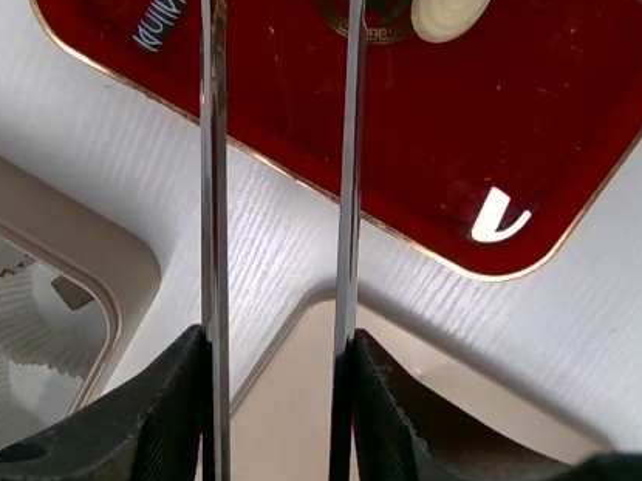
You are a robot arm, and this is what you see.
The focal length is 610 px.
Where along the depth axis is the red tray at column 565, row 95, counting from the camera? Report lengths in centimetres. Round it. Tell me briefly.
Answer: Looks like 25 centimeters.
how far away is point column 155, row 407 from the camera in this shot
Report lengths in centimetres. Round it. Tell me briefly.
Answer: Roughly 9 centimeters from the viewpoint.
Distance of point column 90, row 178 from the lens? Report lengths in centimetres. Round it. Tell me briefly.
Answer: Approximately 27 centimeters.
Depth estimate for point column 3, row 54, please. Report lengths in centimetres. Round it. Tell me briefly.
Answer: 26 centimeters from the camera.
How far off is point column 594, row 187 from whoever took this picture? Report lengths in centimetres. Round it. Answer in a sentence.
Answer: The camera is 25 centimeters from point column 594, row 187.
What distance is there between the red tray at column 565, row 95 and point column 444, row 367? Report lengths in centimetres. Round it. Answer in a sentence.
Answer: That's roughly 13 centimeters.
